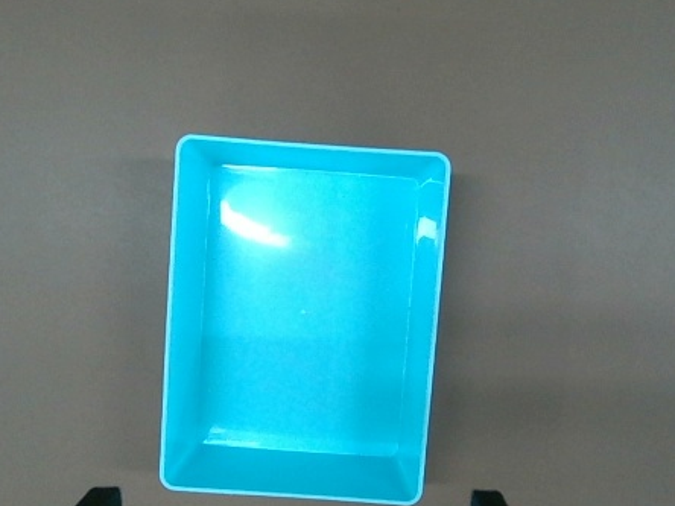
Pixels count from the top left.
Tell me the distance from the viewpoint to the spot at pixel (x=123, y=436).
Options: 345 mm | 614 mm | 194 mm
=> 614 mm
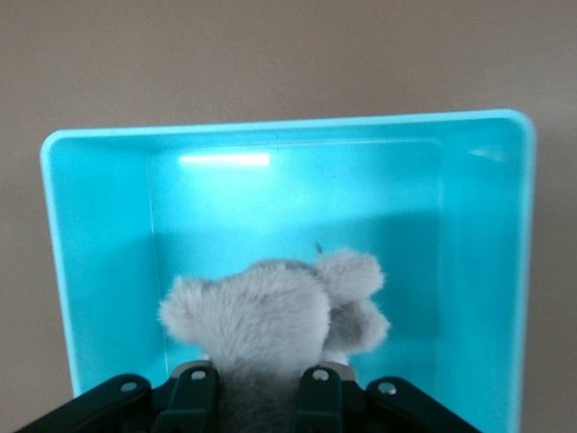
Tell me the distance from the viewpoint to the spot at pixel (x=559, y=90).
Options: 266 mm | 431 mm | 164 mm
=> 266 mm
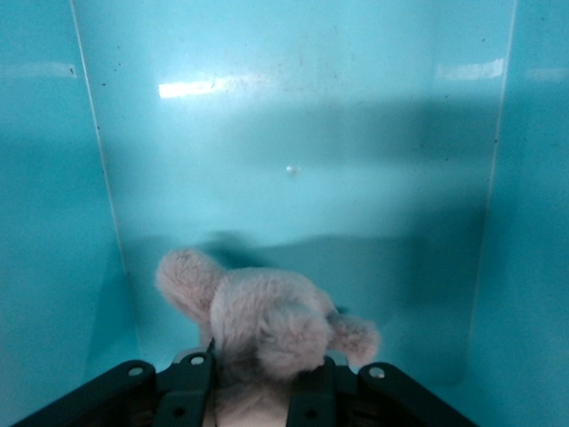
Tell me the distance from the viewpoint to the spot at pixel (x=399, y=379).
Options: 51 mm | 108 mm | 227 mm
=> 108 mm
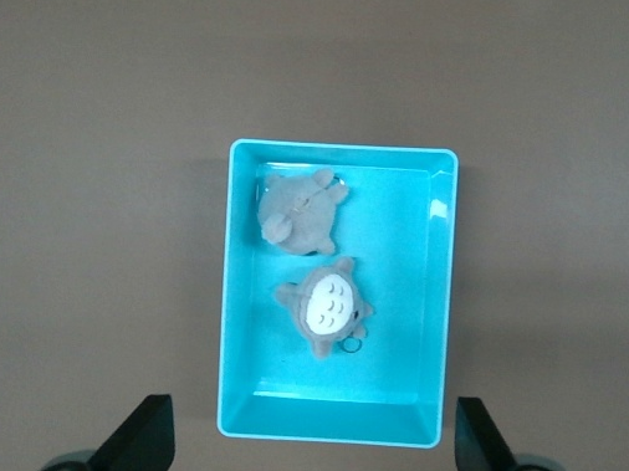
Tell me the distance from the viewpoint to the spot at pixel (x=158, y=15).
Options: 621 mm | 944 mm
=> 621 mm
